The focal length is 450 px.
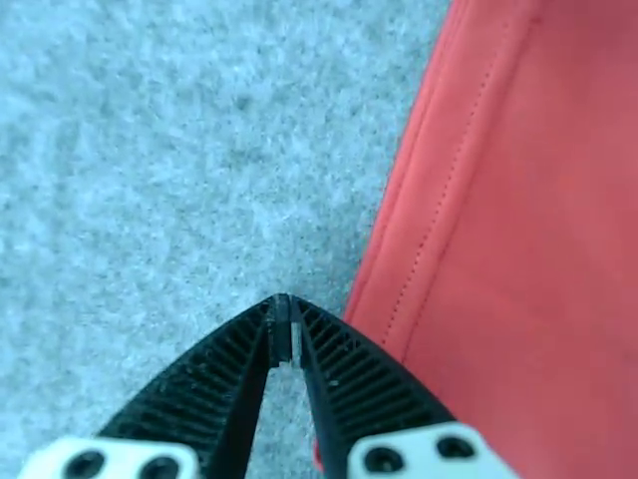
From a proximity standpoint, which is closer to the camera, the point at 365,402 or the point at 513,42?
the point at 365,402

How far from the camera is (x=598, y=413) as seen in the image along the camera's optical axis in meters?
0.136

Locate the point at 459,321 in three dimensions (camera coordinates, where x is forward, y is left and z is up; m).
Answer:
(0.130, -0.044, -0.025)

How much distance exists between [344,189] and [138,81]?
6.0cm

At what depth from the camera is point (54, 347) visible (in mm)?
127

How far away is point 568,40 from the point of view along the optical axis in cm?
12.1

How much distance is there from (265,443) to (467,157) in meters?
0.101

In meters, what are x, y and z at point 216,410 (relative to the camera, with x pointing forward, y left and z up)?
(0.085, 0.017, -0.033)

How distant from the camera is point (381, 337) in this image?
128 millimetres

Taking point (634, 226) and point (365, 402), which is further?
point (634, 226)

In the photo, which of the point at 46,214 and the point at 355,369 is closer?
the point at 355,369

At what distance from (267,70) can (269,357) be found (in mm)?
73

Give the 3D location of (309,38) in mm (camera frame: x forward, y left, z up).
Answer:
(115, -1, 50)

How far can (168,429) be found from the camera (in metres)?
0.080

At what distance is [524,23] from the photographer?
0.119m

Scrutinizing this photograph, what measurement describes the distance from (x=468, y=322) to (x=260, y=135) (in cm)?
7.9

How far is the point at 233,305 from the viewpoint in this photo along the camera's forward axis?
0.127m

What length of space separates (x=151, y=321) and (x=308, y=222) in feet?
0.171

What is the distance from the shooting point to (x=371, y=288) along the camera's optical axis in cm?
12.6

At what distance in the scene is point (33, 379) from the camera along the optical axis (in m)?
0.128
